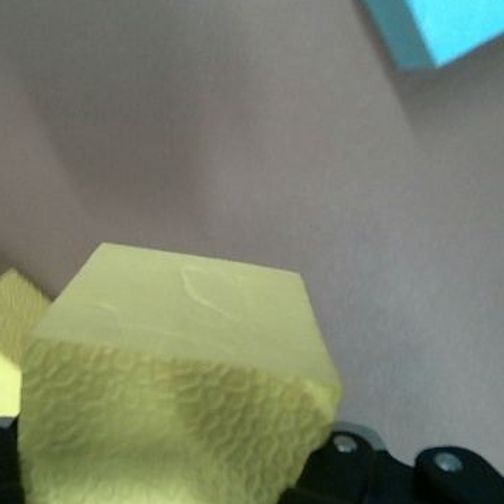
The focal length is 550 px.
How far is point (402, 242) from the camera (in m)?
0.273
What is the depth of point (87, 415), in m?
0.103
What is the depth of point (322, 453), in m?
0.110
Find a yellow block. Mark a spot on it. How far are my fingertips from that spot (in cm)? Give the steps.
Where the fingertips would meet: pixel (179, 407), depth ≈ 16.4 cm
Yellow block: pixel (183, 388), depth ≈ 10.1 cm
Ahead = object depth - fingertip depth = 10.1 - 16.4 = -6.3 cm
Right of the fingertips ≈ 0.5 cm
Down from the fingertips ≈ -2.7 cm
Total distance = √(ahead² + right² + down²) = √((-6.3)² + 0.5² + (-2.7)²) = 6.9 cm
